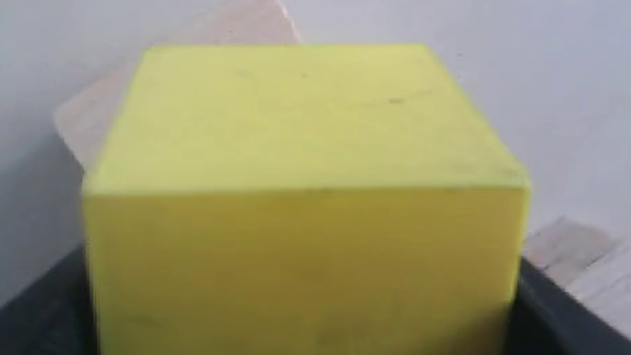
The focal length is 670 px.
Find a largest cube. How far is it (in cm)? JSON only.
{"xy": [306, 213], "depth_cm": 8.2}
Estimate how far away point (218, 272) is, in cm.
8.5
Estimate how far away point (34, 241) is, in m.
0.28
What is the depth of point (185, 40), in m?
0.21
